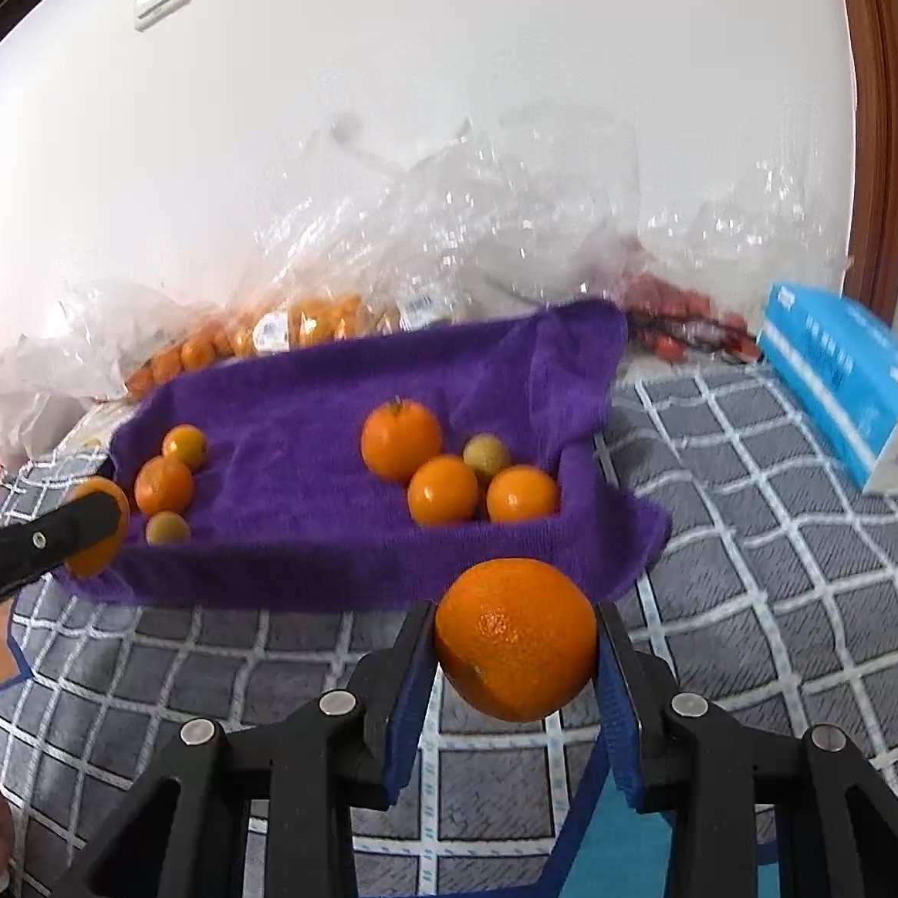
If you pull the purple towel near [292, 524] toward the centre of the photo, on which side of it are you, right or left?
right
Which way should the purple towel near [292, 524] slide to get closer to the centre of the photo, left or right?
right
